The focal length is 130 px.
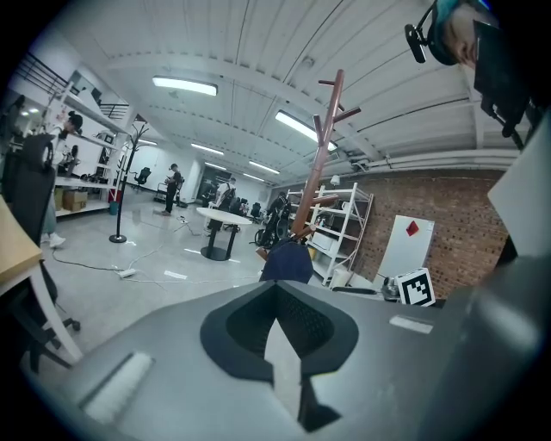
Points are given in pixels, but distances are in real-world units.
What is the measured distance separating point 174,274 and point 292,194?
4.09 m

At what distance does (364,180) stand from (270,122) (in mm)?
2498

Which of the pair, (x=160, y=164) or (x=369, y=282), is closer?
(x=369, y=282)

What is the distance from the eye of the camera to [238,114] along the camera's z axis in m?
2.37

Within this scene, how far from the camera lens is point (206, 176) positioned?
531.4 centimetres

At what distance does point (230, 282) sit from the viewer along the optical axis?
157.8 centimetres

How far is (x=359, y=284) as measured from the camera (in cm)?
207.9

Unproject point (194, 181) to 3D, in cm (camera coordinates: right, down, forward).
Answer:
(-352.6, -162.9, 510.3)

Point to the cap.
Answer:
[287,263]

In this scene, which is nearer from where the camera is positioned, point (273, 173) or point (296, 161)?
point (296, 161)

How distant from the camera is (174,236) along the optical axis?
2.27 meters

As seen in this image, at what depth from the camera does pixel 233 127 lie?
2912 mm

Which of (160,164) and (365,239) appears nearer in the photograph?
(365,239)

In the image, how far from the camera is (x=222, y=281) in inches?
61.31

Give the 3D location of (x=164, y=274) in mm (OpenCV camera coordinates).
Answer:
(-1335, 688, 1241)

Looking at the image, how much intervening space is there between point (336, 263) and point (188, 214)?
4798 mm

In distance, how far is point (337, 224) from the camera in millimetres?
3095

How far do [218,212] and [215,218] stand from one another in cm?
52.6
